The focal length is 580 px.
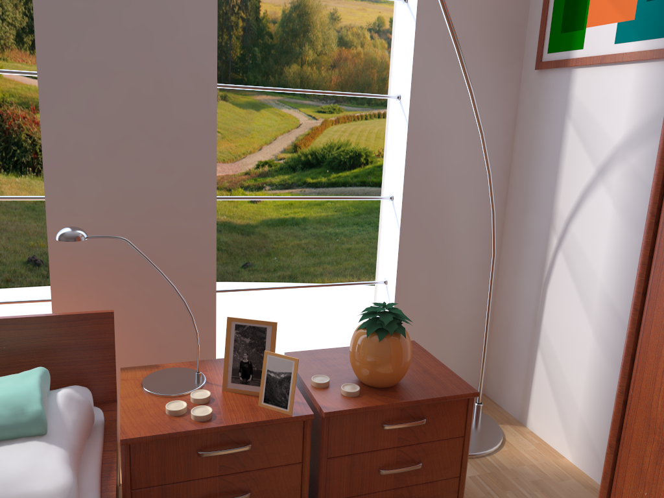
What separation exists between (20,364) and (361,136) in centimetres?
277

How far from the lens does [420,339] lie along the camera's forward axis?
2.30 m

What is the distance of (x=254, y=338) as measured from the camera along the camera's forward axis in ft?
4.78

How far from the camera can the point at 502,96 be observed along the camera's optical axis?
7.13 feet

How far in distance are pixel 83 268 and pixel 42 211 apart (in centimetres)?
213

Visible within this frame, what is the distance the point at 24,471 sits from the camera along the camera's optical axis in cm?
117

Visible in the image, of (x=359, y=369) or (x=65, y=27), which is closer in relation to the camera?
(x=359, y=369)

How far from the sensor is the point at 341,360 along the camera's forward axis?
170cm

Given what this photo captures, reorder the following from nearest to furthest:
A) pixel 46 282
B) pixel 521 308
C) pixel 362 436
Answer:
1. pixel 362 436
2. pixel 521 308
3. pixel 46 282

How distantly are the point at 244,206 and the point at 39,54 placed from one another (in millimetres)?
2323

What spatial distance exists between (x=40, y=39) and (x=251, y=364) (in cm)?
110

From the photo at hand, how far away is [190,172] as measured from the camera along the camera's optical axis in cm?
185

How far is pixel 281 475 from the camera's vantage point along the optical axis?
1.41 m

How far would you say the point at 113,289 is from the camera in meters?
1.85

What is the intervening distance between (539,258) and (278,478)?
1.26 meters

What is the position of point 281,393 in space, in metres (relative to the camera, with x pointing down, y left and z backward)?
(0.35, 0.12, -1.38)

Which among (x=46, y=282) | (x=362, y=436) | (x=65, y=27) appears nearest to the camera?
(x=362, y=436)

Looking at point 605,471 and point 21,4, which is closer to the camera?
point 605,471

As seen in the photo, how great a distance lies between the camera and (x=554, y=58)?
2.00m

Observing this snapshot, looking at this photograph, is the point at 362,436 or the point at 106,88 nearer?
the point at 362,436

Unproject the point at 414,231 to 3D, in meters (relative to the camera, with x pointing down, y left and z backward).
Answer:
(-0.07, -0.31, -2.18)

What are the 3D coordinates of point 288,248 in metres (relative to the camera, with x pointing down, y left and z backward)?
(0.00, 0.30, -4.04)

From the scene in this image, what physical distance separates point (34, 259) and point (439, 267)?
108 inches
